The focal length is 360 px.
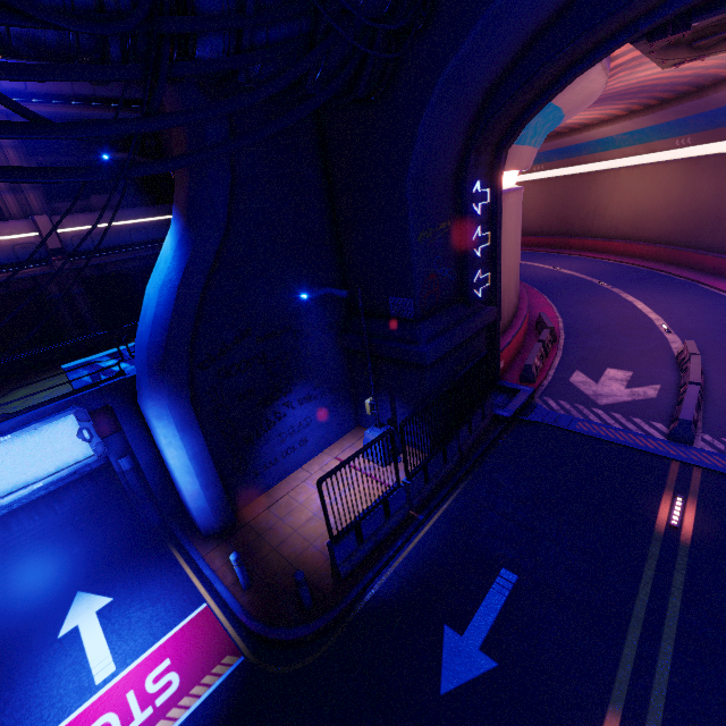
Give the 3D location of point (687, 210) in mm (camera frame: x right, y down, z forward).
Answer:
(24929, -11703, 27844)

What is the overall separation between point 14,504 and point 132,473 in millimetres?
2504

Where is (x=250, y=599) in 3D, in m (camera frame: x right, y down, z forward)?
(-2.62, 5.49, 8.42)

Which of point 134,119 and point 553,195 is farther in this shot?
point 553,195

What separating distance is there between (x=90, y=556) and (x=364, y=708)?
8913 millimetres

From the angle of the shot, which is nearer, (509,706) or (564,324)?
(509,706)

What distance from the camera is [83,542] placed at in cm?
1038

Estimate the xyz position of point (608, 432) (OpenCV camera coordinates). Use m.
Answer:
(8.18, 2.32, 12.09)

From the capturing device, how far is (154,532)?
1099 centimetres

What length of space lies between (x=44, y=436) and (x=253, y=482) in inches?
208

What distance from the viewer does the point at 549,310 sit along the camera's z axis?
77.3ft

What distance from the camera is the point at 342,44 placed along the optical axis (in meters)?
7.29

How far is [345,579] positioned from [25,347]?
44.6 ft

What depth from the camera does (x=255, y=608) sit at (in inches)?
323

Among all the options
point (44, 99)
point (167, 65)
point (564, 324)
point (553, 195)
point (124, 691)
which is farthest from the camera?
point (553, 195)

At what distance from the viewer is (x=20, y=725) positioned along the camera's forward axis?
697 centimetres

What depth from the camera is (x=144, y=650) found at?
311 inches

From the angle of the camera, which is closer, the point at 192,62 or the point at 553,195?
the point at 192,62

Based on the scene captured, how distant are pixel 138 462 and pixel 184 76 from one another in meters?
9.33

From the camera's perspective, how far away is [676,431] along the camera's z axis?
1127cm

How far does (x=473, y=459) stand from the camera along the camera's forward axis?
458 inches

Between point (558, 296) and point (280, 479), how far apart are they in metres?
23.8

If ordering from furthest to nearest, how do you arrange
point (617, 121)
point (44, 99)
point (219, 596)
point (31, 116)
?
point (617, 121) > point (44, 99) > point (219, 596) > point (31, 116)
